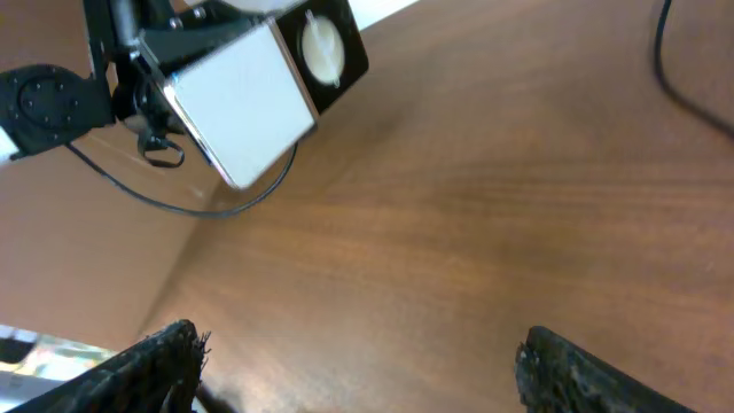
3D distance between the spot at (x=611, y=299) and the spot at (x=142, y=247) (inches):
37.0
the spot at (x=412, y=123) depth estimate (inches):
19.5
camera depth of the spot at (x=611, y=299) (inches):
9.6
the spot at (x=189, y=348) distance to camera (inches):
3.5
